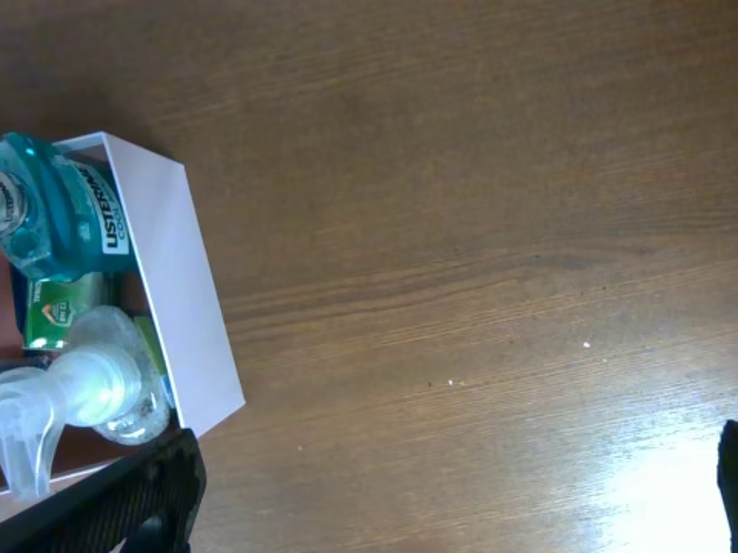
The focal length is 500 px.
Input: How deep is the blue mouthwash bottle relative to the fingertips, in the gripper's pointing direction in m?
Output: 0.164 m
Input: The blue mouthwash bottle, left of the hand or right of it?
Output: left
